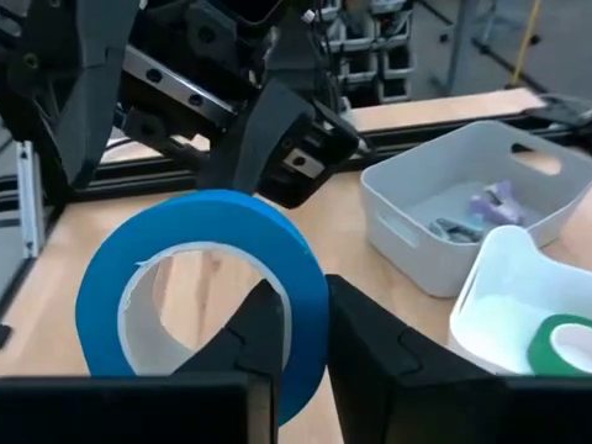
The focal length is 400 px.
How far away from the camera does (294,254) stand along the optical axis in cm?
9.2

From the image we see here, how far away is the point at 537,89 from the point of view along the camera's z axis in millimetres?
2538

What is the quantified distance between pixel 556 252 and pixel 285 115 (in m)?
0.385

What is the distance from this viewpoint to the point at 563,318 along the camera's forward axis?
0.338 meters

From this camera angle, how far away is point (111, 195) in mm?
556

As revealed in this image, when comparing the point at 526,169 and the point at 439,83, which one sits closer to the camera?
the point at 526,169

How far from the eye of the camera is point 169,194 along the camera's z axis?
0.560 m

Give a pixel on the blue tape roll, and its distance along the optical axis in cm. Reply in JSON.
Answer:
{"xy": [197, 296], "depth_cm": 41.6}

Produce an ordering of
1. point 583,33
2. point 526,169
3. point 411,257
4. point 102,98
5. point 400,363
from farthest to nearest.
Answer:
point 583,33
point 526,169
point 411,257
point 102,98
point 400,363

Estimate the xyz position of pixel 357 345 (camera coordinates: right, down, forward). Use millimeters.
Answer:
(11, 23, 74)

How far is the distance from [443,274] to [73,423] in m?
0.372

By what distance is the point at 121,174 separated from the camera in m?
0.576

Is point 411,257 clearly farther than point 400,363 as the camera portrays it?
Yes

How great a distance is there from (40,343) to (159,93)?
34.5cm

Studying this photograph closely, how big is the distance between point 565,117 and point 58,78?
632 millimetres

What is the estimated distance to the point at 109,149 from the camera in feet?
2.103

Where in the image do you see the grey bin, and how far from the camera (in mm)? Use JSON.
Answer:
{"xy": [476, 202], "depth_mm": 477}

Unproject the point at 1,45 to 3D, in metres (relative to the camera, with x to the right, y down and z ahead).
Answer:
(-0.118, -0.071, 0.149)

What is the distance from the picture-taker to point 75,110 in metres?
0.112

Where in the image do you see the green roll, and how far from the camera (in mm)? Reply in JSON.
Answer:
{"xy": [569, 345], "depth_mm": 327}
